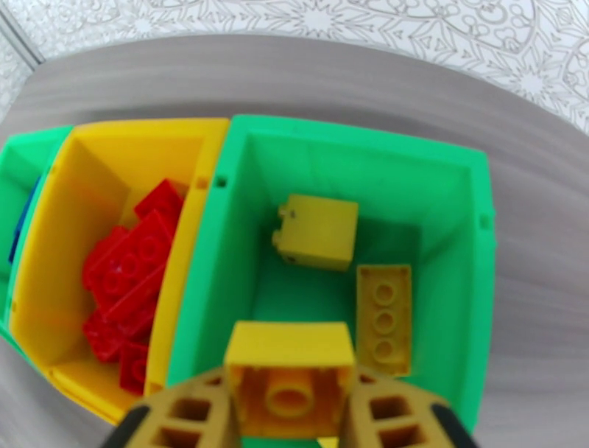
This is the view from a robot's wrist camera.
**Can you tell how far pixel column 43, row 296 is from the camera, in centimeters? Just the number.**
13.7

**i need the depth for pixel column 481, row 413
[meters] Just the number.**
0.143

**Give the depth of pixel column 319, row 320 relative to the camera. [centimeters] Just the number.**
17.5

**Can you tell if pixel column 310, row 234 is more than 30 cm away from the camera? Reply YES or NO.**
NO

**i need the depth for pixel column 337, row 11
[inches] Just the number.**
9.8

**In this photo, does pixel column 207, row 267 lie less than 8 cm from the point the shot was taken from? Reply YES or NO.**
NO

